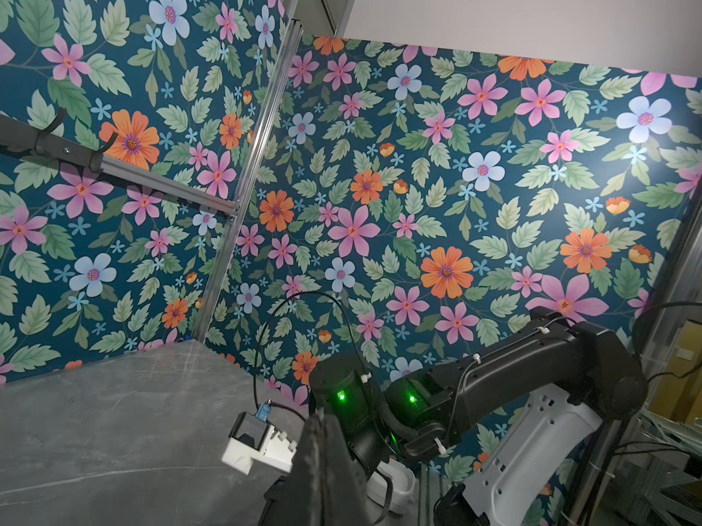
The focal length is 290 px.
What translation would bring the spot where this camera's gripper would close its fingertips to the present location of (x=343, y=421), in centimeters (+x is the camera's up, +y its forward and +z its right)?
(-10.6, 21.8, 0.0)

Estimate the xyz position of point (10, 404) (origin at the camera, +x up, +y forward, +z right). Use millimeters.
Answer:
(-213, 419, -547)

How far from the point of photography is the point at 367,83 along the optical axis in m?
0.825

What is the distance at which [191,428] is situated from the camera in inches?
21.04

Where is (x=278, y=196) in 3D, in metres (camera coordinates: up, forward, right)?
(0.188, 0.880, -0.225)

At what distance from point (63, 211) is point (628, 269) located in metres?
1.104

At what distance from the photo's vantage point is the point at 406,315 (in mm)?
772

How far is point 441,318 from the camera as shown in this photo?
75.1 centimetres

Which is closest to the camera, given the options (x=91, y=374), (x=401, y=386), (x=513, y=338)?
(x=401, y=386)

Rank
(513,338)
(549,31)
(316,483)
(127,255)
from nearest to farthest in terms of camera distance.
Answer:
(316,483), (513,338), (127,255), (549,31)

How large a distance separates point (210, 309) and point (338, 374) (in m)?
0.724

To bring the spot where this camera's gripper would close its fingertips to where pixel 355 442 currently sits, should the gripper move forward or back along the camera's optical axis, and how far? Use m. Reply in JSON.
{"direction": "forward", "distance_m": 0.223}

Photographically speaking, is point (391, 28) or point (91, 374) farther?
point (391, 28)

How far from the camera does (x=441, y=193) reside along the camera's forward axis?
2.496ft

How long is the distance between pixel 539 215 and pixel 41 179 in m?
0.969

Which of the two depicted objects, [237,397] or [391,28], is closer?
[237,397]

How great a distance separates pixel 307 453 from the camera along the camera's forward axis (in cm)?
7.4

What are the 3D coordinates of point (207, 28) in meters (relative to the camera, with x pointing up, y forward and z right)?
(0.484, 0.625, -0.317)

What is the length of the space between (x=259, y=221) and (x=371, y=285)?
0.391 meters

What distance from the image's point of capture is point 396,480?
0.577m

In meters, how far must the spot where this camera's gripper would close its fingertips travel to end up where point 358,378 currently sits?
0.242

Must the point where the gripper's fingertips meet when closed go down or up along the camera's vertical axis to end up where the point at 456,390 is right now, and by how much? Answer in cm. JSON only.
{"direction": "down", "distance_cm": 8.3}

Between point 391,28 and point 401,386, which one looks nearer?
point 401,386

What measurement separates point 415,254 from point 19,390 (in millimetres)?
826

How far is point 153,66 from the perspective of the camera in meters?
0.545

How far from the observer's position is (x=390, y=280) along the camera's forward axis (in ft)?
2.579

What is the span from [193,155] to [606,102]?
0.935 metres
